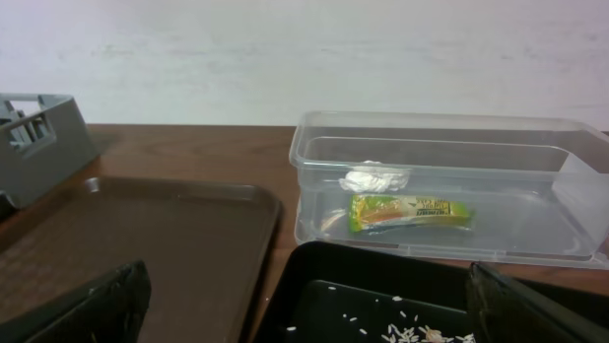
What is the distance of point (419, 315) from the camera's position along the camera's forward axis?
26.7 cm

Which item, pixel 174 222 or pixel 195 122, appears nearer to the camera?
pixel 174 222

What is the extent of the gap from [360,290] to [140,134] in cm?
51.0

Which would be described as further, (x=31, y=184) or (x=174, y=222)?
(x=31, y=184)

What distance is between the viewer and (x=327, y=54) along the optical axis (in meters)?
0.550

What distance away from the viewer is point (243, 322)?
261 mm

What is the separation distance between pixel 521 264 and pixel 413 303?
5.00 inches

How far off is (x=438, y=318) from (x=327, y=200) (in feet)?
0.462

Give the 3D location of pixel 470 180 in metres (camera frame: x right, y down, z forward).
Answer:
(0.149, 0.008, 0.287)

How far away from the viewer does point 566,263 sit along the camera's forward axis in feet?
1.012

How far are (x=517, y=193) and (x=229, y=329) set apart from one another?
0.953 feet

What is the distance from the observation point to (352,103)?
1.934ft

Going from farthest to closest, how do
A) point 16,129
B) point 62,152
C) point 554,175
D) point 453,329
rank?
1. point 62,152
2. point 16,129
3. point 554,175
4. point 453,329

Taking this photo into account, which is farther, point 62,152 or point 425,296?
point 62,152

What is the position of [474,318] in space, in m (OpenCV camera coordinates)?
(0.046, 0.040, 0.086)

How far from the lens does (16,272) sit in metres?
0.314

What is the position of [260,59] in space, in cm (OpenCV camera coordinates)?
(-7.7, -19.7, 56.3)

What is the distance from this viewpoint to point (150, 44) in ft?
1.858

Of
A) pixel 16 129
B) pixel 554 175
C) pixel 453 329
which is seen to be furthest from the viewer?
pixel 16 129

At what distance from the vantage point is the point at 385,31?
523 mm

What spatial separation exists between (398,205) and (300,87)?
33.7cm

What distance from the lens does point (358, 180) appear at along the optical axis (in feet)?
0.981

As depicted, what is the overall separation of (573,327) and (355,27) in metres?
0.536
